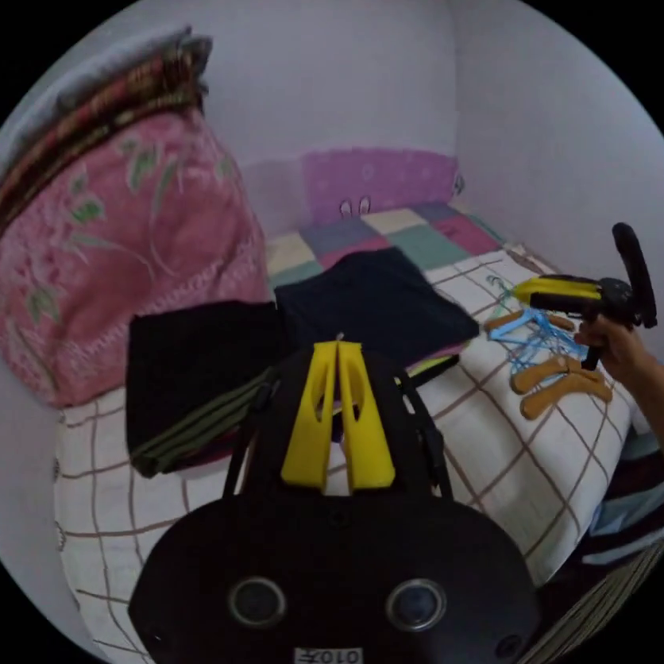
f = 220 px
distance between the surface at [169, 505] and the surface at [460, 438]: 55.1cm
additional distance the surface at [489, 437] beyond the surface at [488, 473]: 4.3cm
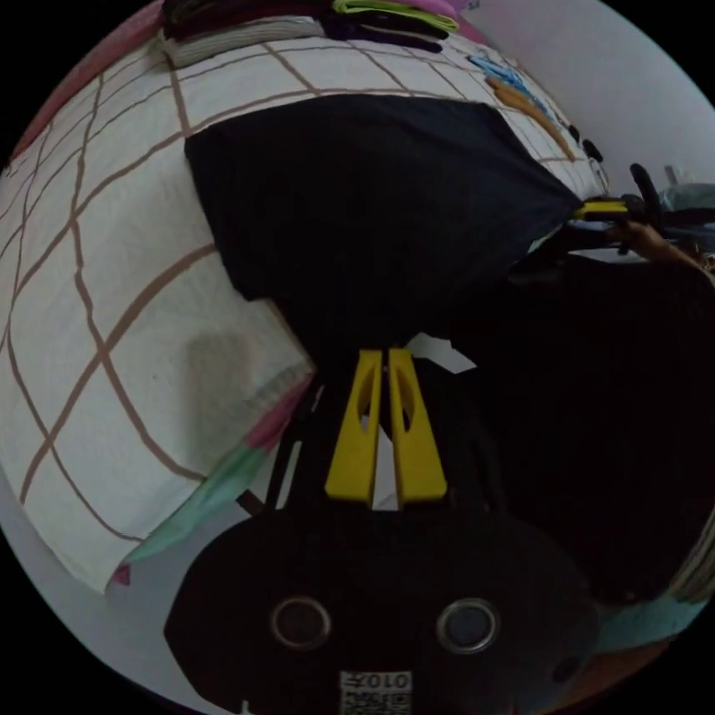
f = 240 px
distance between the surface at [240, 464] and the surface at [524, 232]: 51.0cm
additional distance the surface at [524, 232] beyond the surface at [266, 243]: 10.4cm
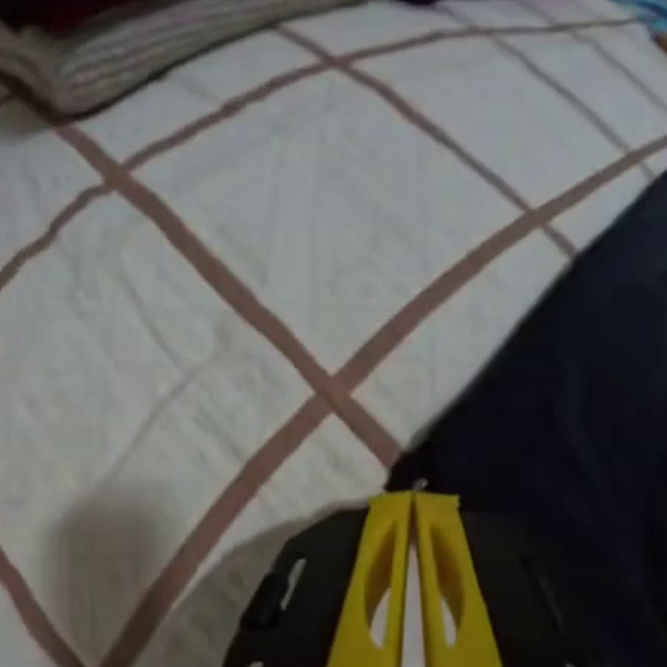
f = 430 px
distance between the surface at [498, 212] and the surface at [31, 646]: 35.7cm
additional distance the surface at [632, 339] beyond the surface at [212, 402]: 3.1cm
